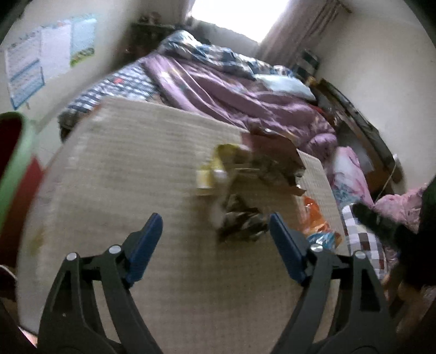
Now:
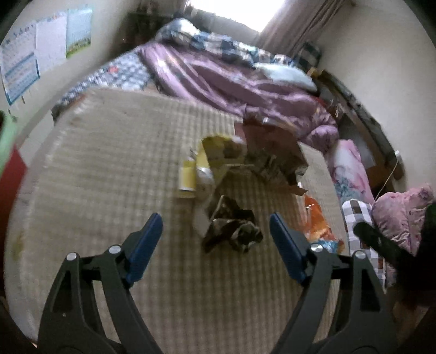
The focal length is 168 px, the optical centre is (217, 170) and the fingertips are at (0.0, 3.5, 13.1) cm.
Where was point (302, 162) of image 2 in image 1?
[300, 166]
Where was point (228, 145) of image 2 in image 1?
[236, 152]
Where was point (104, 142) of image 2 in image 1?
[124, 147]
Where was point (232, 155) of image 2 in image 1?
[239, 161]
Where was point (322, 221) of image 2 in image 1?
[320, 218]
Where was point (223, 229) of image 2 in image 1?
[234, 221]
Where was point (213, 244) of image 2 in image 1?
[226, 235]
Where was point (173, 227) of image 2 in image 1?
[190, 221]
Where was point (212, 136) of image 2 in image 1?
[224, 145]
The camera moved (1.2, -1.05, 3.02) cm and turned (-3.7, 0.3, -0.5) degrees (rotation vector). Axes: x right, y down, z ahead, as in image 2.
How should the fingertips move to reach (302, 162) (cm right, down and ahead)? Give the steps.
Match in image 1: (300, 166)
Lens distortion: small
With the camera's turn undone = (300, 166) rotated by (3.7, -0.3, 0.5) degrees = (299, 156)
Parallax in y = 156 − 162 = -6 px, too small to triangulate
Depth by eye ≈ 20.2 cm
Right of the camera ≈ 11.2 cm
Down from the camera ≈ -1.1 cm
Offset = (right, down, depth) − fingertips = (11.2, -1.1, 20.2) − (0.0, 3.5, 13.1) = (11.2, -4.6, 7.1) cm
Between the fingers? no
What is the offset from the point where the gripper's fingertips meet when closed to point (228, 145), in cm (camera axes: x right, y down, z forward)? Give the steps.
Match in image 1: (236, 152)
Lens distortion: small
With the camera's turn undone = (236, 152) rotated by (3.7, -0.3, 0.5) degrees = (235, 141)
Parallax in x = 235 − 228 = 7 px, too small to triangulate
Depth by eye ≈ 19.3 cm
Right of the camera = (x − centre x) × depth ÷ focal length = (228 − 217) × 19.3 ÷ 168 = 1.3 cm
Down from the camera = (y − centre y) × depth ÷ focal length = (145 − 170) × 19.3 ÷ 168 = -2.9 cm
Offset = (right, down, depth) − fingertips = (1.3, -2.9, 19.3) − (0.0, 3.5, 13.1) = (1.3, -6.4, 6.2) cm
Between the fingers? no
